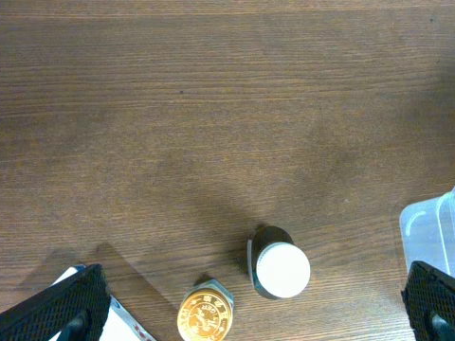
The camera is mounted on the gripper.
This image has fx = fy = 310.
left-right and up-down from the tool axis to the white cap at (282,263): right by 1.4 cm / down by 5.3 cm
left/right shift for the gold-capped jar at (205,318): left by 3.8 cm
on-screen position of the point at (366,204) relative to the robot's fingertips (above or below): above
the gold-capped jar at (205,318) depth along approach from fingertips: 8.1 cm
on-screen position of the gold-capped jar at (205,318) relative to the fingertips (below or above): below
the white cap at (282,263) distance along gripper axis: 6.5 cm
